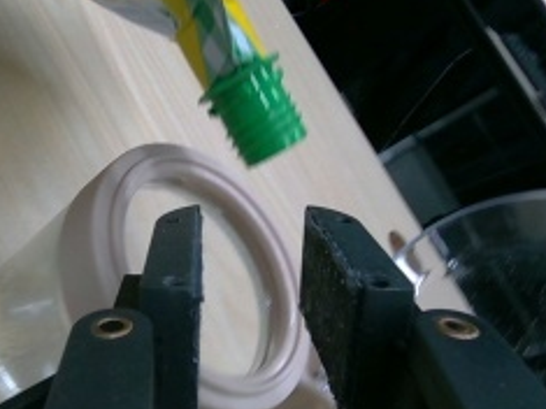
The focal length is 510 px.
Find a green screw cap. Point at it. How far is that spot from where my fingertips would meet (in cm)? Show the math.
Where the fingertips would meet: at (248, 245), depth ≈ 11.2 cm
Green screw cap: at (247, 98), depth ≈ 10.7 cm
Ahead = object depth - fingertip depth = 10.7 - 11.2 = -0.5 cm
Right of the fingertips ≈ 0.0 cm
Down from the fingertips ≈ -3.1 cm
Straight-line distance = sqrt(ahead^2 + right^2 + down^2) = sqrt((-0.5)^2 + 0.0^2 + (-3.1)^2) = 3.1 cm
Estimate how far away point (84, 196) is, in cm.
12.8
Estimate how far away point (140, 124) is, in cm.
30.2
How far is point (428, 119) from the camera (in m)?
1.71
